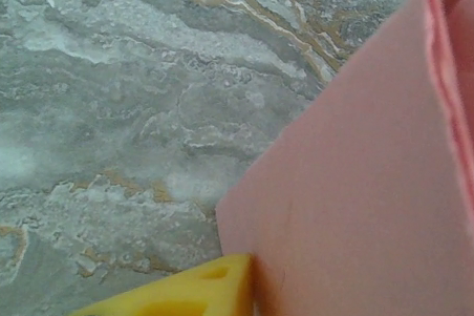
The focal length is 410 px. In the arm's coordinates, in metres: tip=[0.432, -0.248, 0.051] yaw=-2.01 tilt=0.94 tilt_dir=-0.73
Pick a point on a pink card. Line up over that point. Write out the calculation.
Pink card: pixel (431, 222)
Where the gripper would land: (303, 277)
Offset right in the picture ≈ 0.001 m
Offset up in the picture ≈ 0.004 m
Picture right, in the arm's axes = (cos(yaw), sin(yaw)) = (cos(-2.01), sin(-2.01)) = (-0.425, -0.905)
Picture up, in the arm's axes = (-sin(yaw), cos(yaw)) = (0.905, -0.425)
Move = offset right × picture right + offset up × picture up = 0.001 × (-0.425, -0.905) + 0.004 × (0.905, -0.425) = (0.003, -0.003) m
New position = tip + move = (0.432, -0.248) + (0.003, -0.003) = (0.435, -0.251) m
Length of the move = √(0.003² + (-0.003)²) = 0.004 m
Already lined up (within 0.02 m)? 0.004 < 0.02, so yes
